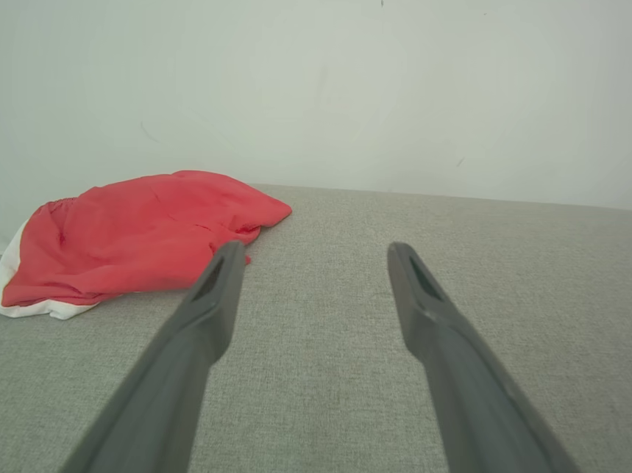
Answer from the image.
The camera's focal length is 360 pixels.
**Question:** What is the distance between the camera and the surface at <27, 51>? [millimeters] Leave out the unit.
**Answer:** 570

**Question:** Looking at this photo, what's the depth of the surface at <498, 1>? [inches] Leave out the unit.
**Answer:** 21.2

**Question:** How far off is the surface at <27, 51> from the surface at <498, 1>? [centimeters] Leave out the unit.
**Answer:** 78.9

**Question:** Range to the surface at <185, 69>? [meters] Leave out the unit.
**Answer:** 0.587

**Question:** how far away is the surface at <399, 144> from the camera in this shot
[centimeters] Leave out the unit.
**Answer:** 65.2

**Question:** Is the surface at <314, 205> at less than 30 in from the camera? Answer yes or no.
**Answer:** Yes.

